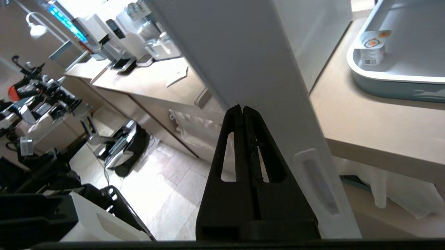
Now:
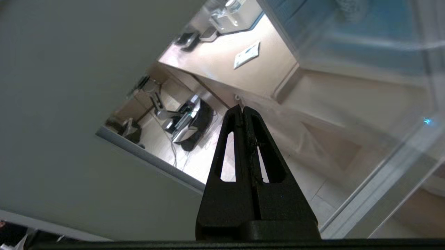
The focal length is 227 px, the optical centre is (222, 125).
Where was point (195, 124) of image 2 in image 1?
[130, 148]
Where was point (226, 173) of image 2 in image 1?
[163, 191]
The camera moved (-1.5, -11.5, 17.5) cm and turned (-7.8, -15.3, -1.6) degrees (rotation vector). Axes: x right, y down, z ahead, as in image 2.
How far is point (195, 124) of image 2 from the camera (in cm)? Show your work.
In image 1: (130, 148)
Lens distortion: small
Without the rotation = (130, 148) rotated by (7.8, 15.3, 1.6) degrees = (195, 115)
Shift in y = 115 - 124 = -9 px, too small to triangulate
Estimated depth ≈ 291.8 cm
